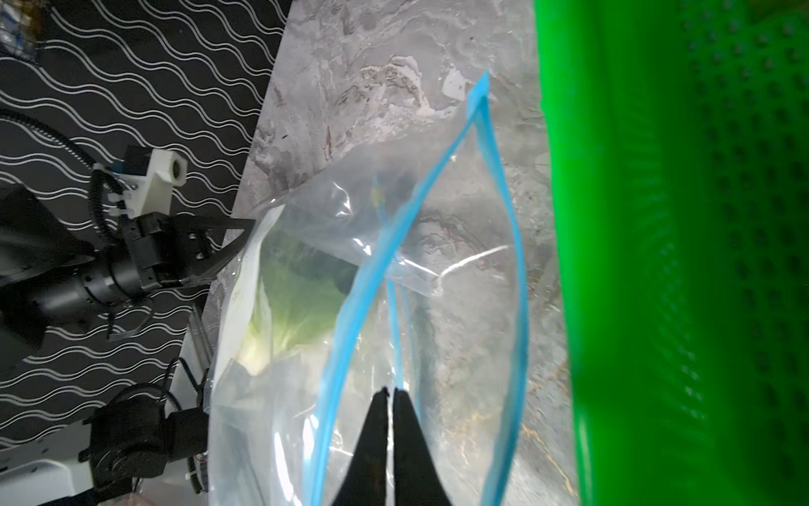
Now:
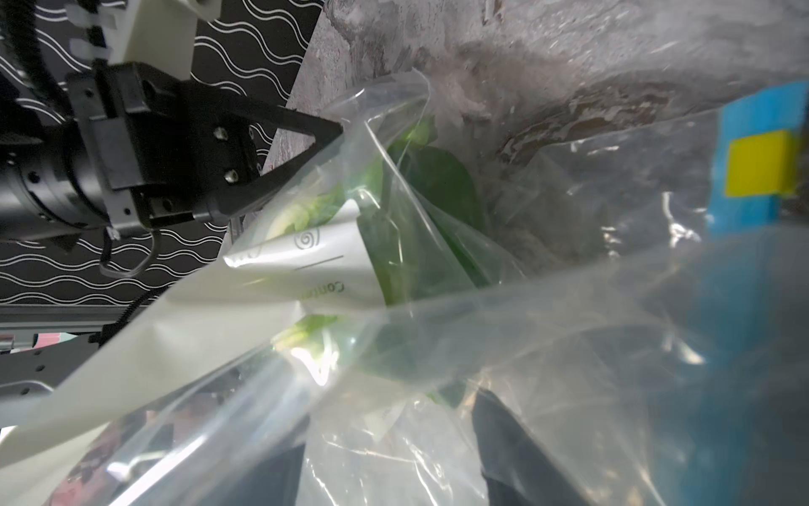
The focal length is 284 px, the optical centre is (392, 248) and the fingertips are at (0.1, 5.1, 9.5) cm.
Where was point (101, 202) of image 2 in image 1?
[133, 280]
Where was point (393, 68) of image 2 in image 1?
[292, 185]
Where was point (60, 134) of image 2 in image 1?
[105, 253]
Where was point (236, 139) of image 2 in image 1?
[200, 238]
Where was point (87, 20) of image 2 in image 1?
[118, 198]
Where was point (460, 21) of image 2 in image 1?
[317, 159]
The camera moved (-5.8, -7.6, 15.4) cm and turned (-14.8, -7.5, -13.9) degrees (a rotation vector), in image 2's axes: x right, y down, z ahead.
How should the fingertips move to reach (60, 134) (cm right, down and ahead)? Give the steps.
Match in image 1: (105, 253)
Lens distortion: small
Without the rotation = (105, 253) rotated by (14.8, 7.5, 13.9) degrees = (173, 121)
Shift in x = 173 − 60 = 113 px
Pixels from centre = 173 − 392 = -219 px
Depth = (focal length × move right − pixels from centre × move ahead) / shift = (284 × (-5.8) − (-219) × 15.4) / 113 = (-1647.2 − (-3372.6)) / 113 = 1725.4 / 113 = 15.3 cm
Right of the camera ≈ -18.0 cm
Down from the camera ≈ -5.7 cm
Offset = (right, down, depth) − fingertips = (-18.0, -5.7, 15.3) − (0.1, 5.1, 9.5) = (-18.1, -10.8, 5.8) cm
Would the fingertips close on that exact spot? no
